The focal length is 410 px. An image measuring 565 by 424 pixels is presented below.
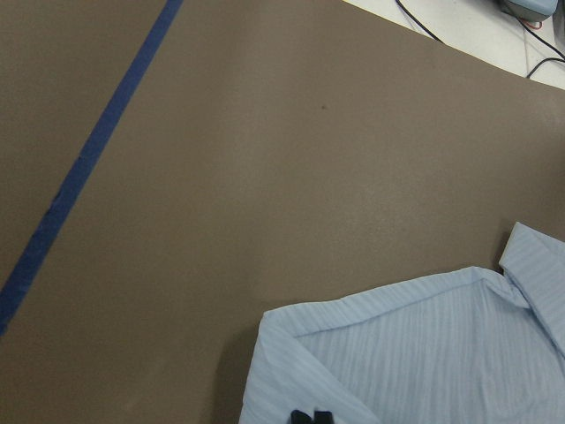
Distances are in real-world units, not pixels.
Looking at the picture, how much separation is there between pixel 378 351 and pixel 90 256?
0.513ft

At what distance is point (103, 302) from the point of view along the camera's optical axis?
0.637 ft

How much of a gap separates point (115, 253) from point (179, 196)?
46 millimetres

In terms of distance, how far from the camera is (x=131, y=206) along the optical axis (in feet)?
0.713

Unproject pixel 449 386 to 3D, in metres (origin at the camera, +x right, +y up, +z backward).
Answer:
(0.090, -0.093, -0.222)

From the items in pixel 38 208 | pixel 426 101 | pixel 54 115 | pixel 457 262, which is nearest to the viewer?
pixel 38 208

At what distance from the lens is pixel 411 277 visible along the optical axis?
24.7cm

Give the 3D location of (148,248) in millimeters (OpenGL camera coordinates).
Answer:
(-69, -18, -211)

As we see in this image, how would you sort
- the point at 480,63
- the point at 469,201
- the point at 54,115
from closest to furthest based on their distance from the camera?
the point at 54,115 < the point at 469,201 < the point at 480,63

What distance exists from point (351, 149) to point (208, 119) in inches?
3.76

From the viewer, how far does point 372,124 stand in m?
0.289

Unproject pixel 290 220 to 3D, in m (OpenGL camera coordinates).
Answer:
(0.004, -0.003, -0.240)

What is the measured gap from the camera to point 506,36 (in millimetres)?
574

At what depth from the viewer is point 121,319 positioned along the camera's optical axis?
194 mm

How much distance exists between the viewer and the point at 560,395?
23.8 cm

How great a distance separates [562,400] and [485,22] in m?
0.520

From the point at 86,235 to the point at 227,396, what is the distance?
104mm

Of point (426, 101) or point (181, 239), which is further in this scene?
point (426, 101)

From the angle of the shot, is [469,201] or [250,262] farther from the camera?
[469,201]

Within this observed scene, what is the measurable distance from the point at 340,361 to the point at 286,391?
4.4 centimetres

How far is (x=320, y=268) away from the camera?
23.3 centimetres

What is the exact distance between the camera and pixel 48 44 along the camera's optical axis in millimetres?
243

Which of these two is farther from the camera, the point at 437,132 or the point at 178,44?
the point at 437,132
